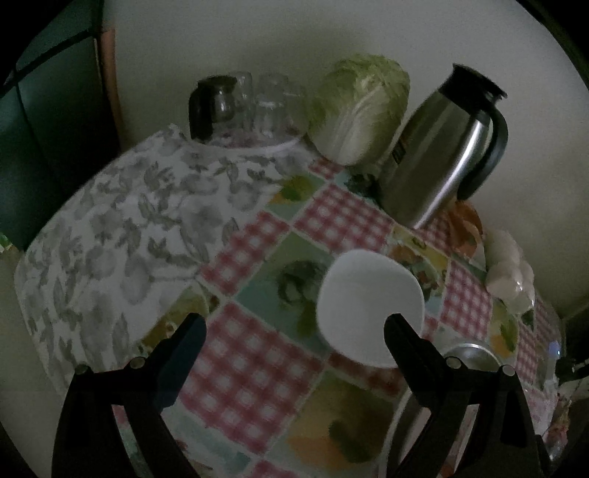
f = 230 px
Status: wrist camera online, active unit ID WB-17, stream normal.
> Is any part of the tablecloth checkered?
Yes, part of it is.
> Depth estimate for the white bowl located at [368, 305], please. Report lengths in cm. Number only.
23.2
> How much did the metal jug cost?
Can't tell from the photo.
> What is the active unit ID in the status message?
The active unit ID is WB-17.
> Check whether point [191, 187] lies at a greater depth than point [207, 134].
nope
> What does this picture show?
A table with a patterned cloth holds a white bowl, a pale green cabbage, a metal jug and some glasses, with black gripper fingers in the foreground.
